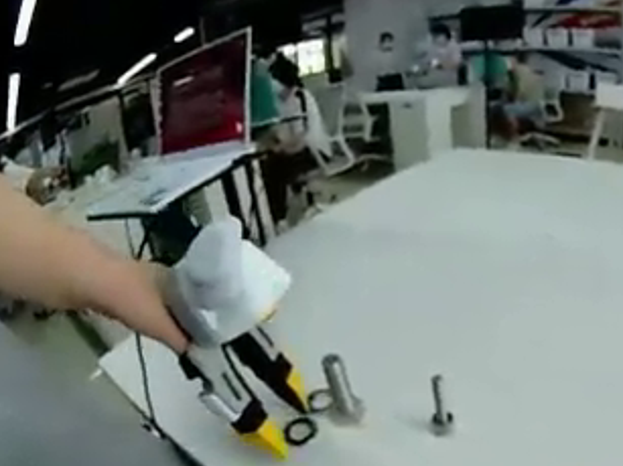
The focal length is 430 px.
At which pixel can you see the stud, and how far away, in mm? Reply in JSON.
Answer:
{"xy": [441, 406], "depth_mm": 319}

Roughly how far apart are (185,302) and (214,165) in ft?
1.89

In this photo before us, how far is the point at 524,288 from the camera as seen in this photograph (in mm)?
500

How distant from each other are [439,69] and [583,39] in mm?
1779

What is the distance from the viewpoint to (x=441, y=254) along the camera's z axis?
2.114ft

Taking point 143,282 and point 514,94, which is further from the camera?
point 514,94

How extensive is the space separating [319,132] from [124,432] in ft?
8.74

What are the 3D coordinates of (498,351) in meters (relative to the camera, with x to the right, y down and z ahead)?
(0.192, 0.122, 0.404)

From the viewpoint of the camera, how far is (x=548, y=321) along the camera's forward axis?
0.43 m

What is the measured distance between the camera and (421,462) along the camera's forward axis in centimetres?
30.4

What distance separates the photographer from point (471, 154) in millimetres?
1243

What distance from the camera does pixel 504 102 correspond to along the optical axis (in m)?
4.03

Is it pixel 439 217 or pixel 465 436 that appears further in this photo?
pixel 439 217

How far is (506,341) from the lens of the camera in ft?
1.36

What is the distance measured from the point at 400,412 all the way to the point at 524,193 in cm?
66.0

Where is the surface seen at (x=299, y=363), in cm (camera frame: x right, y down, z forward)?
(-1.8, 14.6, 47.7)

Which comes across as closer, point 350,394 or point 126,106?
point 350,394

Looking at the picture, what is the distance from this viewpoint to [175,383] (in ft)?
1.66
